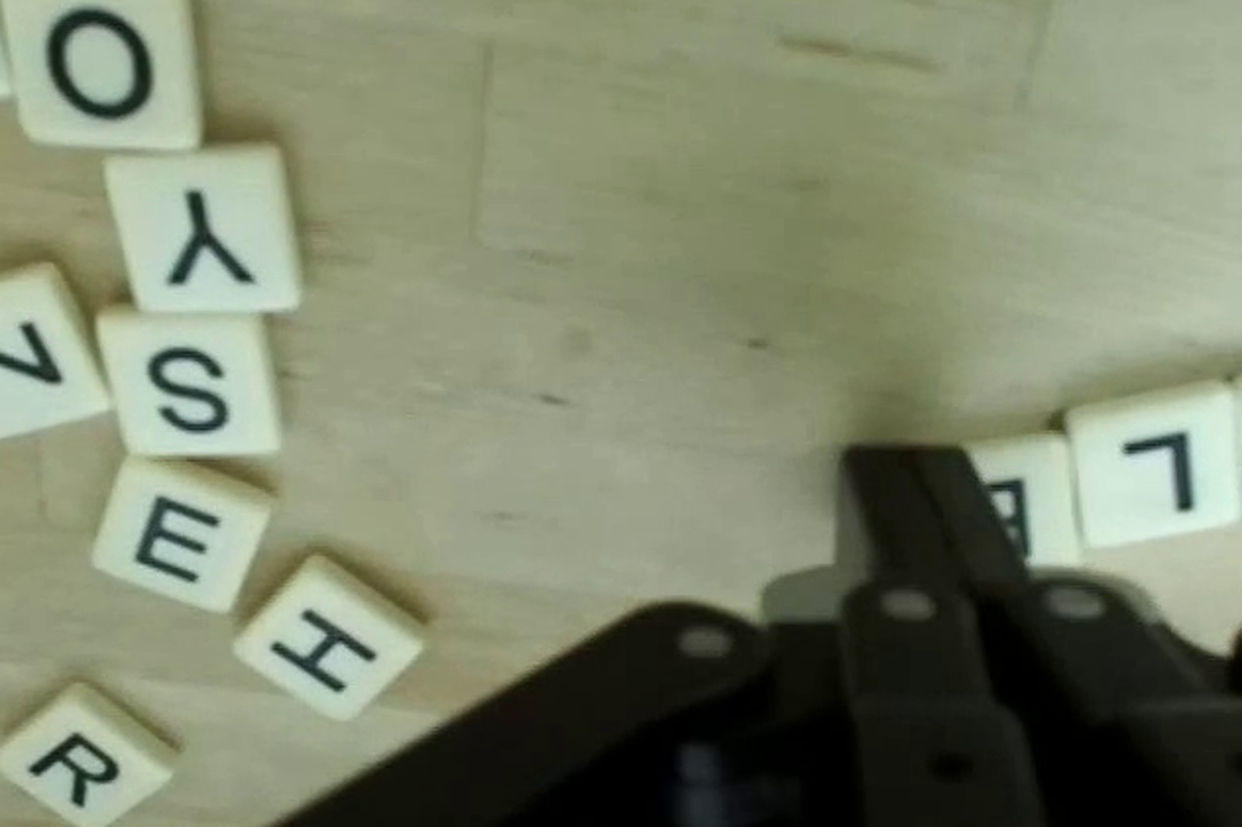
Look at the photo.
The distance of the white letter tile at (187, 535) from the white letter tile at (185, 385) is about 0.8 inches.
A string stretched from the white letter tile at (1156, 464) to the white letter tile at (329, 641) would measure 4.1 inches.
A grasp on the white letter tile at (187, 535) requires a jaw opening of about 0.7 inches.
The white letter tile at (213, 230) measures 0.8 inches across.
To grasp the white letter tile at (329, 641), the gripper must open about 0.7 inches.
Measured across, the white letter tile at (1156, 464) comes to 0.7 inches.
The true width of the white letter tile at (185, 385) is 0.7 inches.
